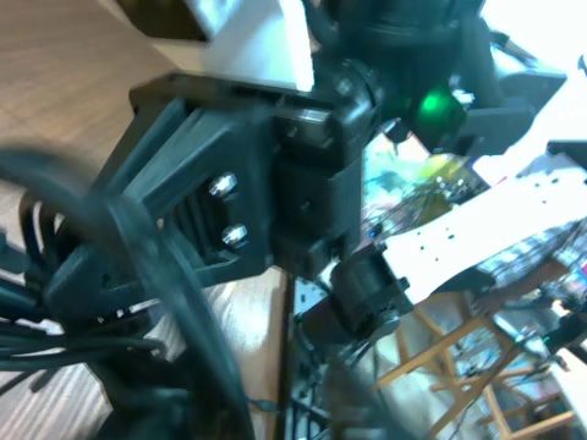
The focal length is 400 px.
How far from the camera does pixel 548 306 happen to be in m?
1.37

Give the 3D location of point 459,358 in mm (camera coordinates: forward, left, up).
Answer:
(2312, -935, -789)

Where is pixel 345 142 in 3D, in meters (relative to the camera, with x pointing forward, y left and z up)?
(0.129, -0.016, 0.025)

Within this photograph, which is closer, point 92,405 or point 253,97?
point 253,97

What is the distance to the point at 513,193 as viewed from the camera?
39.6 centimetres

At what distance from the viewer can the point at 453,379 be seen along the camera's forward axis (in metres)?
2.23

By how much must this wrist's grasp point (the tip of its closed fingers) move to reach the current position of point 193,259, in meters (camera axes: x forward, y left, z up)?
(0.044, 0.028, 0.020)

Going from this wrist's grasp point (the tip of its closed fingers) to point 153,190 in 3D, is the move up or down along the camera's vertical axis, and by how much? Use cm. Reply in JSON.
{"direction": "up", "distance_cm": 4.3}

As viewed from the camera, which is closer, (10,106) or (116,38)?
(10,106)

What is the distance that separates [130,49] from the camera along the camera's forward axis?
0.74 metres

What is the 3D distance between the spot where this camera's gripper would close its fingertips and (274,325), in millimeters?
422

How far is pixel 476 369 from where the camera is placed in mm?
2248

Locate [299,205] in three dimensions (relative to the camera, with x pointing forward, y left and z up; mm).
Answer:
(145, -2, 5)

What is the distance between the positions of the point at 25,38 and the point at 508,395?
248.2 cm

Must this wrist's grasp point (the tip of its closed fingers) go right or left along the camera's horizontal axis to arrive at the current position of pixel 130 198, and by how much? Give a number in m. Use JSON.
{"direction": "left", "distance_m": 0.039}

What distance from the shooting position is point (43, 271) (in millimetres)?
106

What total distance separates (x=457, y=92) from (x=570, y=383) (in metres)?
1.58

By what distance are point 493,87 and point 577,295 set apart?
1407 mm

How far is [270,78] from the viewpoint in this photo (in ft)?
0.45

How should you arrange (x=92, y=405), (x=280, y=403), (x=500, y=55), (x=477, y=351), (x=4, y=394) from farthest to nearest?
(x=477, y=351), (x=280, y=403), (x=92, y=405), (x=4, y=394), (x=500, y=55)

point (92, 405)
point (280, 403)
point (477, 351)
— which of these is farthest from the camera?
point (477, 351)

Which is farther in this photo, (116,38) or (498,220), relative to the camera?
(116,38)

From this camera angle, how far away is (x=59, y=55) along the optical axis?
0.56 m

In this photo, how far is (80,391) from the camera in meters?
0.29

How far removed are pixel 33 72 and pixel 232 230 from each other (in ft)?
1.70

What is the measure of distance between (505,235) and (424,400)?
6.948 ft

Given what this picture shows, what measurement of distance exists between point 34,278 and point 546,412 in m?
2.47
